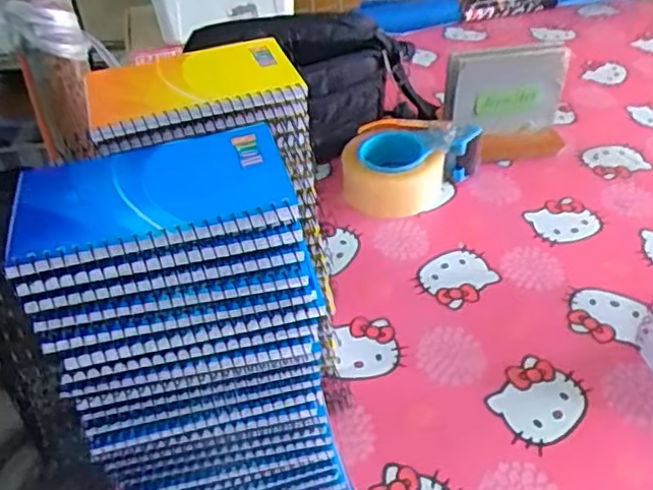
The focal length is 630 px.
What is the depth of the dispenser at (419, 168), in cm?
76.7
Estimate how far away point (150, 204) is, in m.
0.31
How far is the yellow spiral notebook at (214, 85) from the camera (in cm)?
41.5
